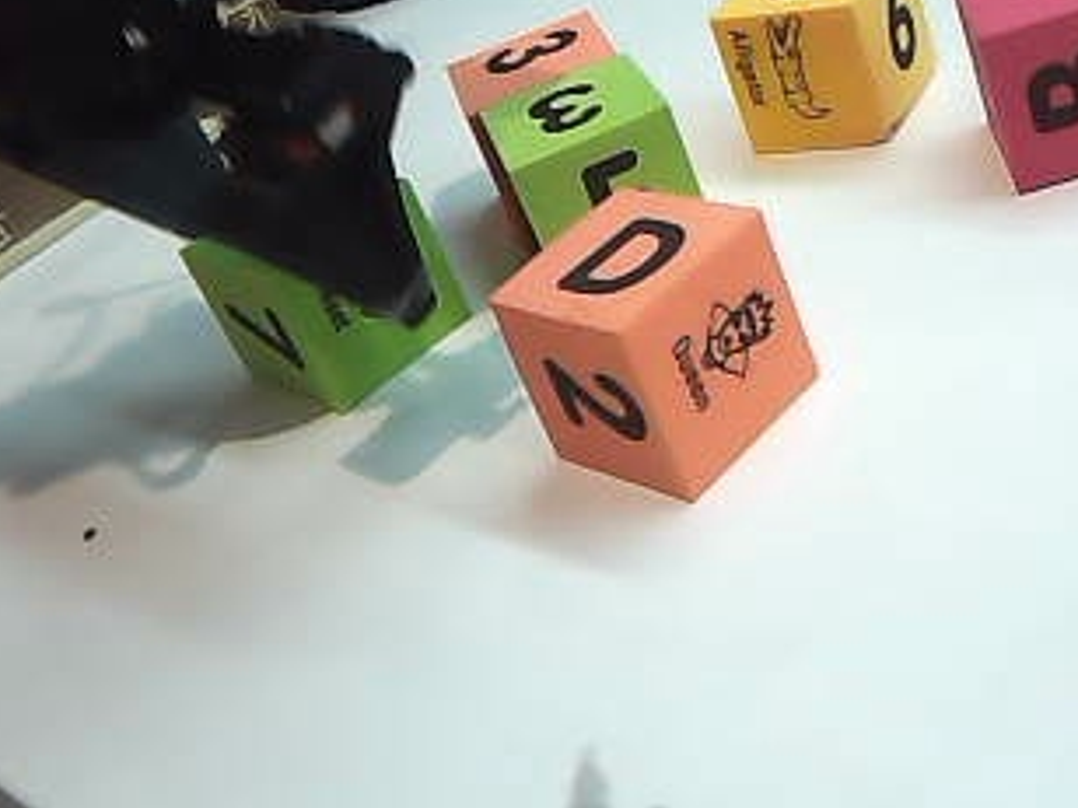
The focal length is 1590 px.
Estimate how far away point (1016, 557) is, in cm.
32.8
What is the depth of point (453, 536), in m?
0.39
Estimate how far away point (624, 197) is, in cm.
40.7
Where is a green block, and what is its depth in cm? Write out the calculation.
Pixel: (582, 138)
Edges: (511, 183), (673, 117)
Apparent span = √((673 - 511)² + (183 - 117)²) = 175 px
Real span ≈ 4.9 cm
Distance = focal length · real span / apparent span = 1590 · 4.9 / 175 = 44.5 cm
